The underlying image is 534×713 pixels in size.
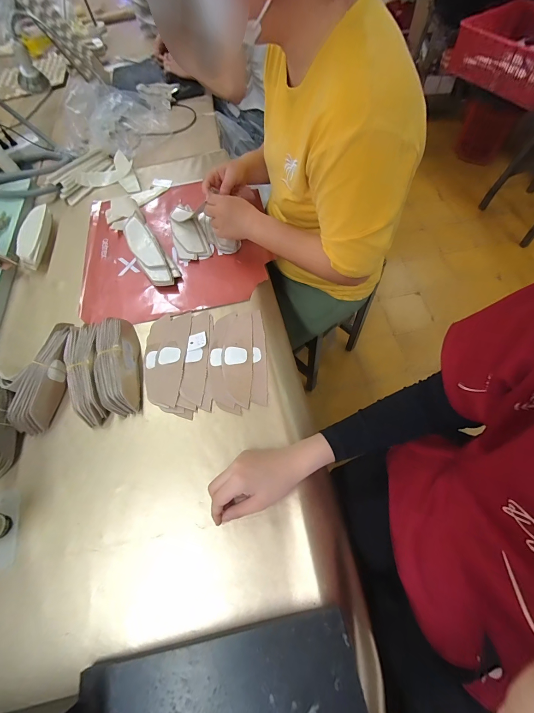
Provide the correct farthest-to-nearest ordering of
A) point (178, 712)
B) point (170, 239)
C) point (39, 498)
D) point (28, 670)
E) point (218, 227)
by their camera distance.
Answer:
point (170, 239), point (218, 227), point (39, 498), point (28, 670), point (178, 712)

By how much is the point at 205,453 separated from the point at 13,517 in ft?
0.93

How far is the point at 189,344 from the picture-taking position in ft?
1.70

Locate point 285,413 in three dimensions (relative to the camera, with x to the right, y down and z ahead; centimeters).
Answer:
(2.9, 9.1, 46.8)

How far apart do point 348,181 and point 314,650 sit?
0.56 meters

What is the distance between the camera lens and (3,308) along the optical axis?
606mm

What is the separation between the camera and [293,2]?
34.9cm

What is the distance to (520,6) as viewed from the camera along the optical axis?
52.57 inches

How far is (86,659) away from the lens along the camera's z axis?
34.1 centimetres

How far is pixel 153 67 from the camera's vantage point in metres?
0.97

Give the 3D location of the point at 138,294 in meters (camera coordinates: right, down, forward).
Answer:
(-0.260, -0.124, 0.586)

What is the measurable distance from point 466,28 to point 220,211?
1.77 m

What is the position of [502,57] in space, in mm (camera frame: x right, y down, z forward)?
(1061, -1345, 1319)

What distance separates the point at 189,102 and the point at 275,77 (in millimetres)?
560

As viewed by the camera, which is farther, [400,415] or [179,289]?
[179,289]

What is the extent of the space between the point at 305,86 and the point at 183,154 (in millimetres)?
486

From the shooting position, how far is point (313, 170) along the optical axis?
425 millimetres

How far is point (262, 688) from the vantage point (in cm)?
30.6

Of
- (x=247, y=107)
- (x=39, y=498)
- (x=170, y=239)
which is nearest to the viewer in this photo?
(x=39, y=498)

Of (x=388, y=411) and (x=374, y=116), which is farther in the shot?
(x=388, y=411)

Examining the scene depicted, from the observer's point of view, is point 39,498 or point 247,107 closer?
point 39,498

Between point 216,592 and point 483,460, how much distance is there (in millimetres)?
349

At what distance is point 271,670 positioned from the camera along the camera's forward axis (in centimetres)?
31.2
